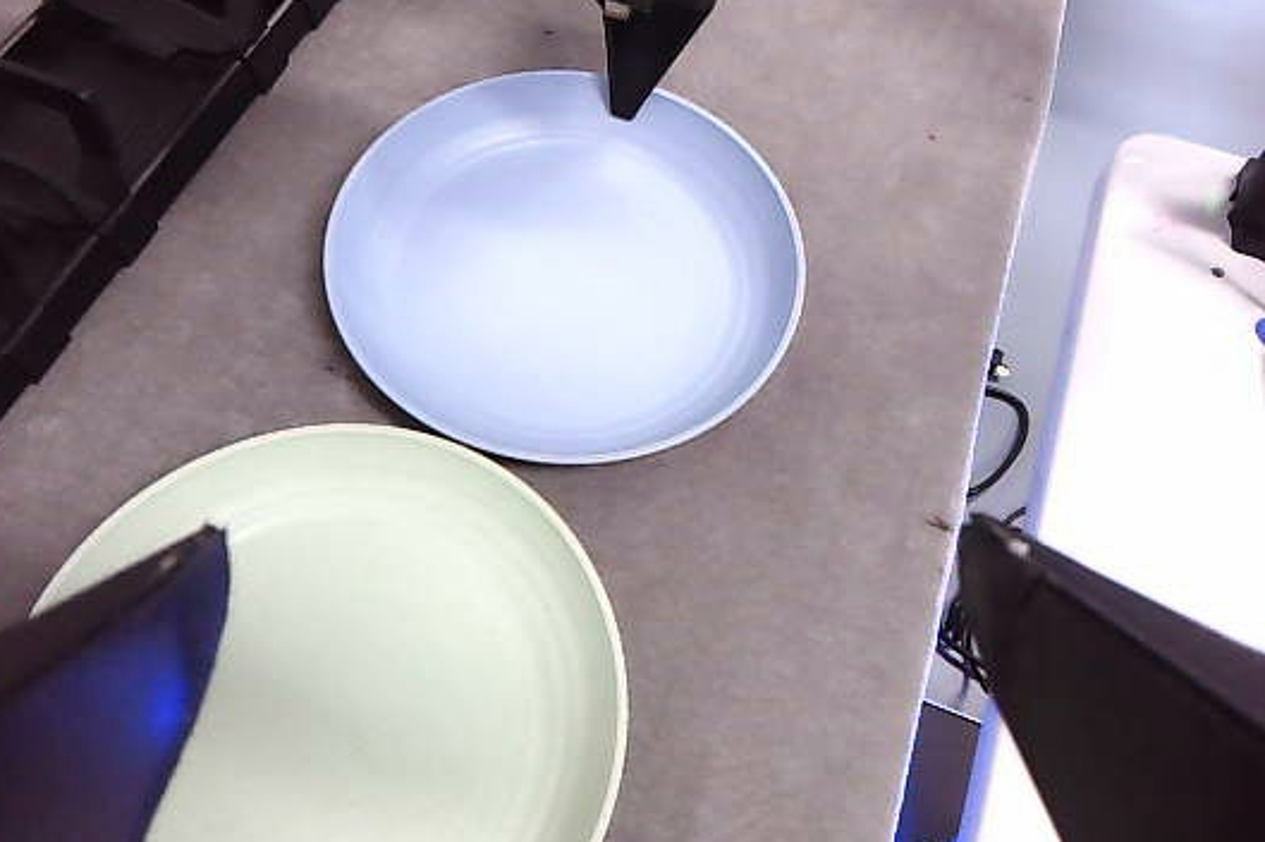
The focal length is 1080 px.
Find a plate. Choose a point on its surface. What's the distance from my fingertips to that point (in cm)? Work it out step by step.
Where the fingertips would meet: pixel (596, 556), depth ≈ 13.3 cm
Plate: pixel (565, 281), depth ≈ 47.1 cm
Ahead = object depth − fingertip depth = 47.1 − 13.3 = 33.8 cm
Right of the fingertips ≈ -1.4 cm
Down from the fingertips ≈ -5.1 cm
Distance = √(ahead² + right² + down²) = √(33.8² + (-1.4)² + (-5.1)²) = 34.2 cm
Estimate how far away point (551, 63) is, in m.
0.55
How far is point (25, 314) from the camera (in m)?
0.42
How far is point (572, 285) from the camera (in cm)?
47.0
